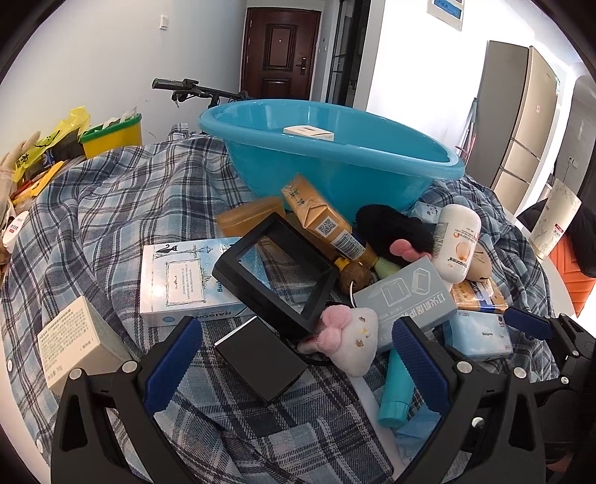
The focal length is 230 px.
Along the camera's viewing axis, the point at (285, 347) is 11 cm out.
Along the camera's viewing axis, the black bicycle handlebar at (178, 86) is 49 cm out.
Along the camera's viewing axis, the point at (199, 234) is 20 cm out.
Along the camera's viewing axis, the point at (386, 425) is 10 cm out.
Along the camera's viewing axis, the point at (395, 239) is 16 cm out.
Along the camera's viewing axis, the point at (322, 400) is 11 cm out.
